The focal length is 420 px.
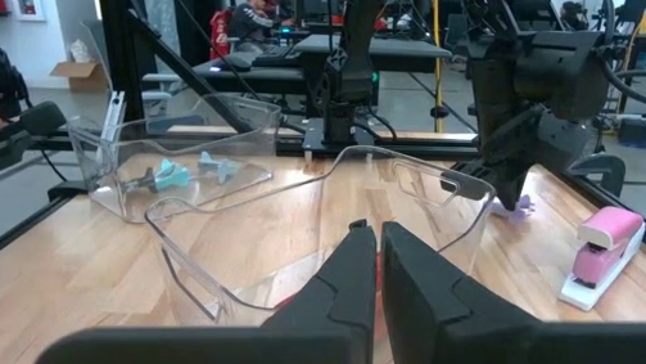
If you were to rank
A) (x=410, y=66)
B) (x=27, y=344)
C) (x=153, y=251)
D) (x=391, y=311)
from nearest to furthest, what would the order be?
(x=391, y=311) < (x=27, y=344) < (x=153, y=251) < (x=410, y=66)

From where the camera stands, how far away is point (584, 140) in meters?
0.400

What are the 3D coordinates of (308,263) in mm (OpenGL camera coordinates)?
(-14, -84, -437)

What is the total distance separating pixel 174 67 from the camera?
68.5 cm

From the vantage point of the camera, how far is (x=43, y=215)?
0.523 meters

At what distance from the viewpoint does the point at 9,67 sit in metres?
0.705

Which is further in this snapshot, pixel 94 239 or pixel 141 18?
pixel 141 18

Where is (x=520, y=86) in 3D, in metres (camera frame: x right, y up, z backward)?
(0.189, 0.091, -0.386)

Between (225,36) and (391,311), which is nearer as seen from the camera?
(391,311)

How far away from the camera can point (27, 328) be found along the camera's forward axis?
34.4 centimetres

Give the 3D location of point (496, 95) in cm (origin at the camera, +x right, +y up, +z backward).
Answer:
(17.9, 8.9, -41.8)

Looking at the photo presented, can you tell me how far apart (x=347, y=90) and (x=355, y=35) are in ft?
0.289

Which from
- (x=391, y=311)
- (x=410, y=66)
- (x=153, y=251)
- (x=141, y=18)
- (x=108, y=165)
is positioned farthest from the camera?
(x=410, y=66)

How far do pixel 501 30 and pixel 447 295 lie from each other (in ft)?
1.284

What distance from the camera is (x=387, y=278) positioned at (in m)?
0.089

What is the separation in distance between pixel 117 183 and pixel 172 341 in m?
0.571

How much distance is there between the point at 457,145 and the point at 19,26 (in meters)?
5.794

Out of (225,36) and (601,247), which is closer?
(601,247)

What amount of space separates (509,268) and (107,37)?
2.197 ft

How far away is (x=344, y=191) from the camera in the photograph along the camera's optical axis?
608 millimetres

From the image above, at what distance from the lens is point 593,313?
36.6 centimetres

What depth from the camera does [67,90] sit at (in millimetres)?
4811

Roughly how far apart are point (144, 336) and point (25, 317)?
1.340 feet
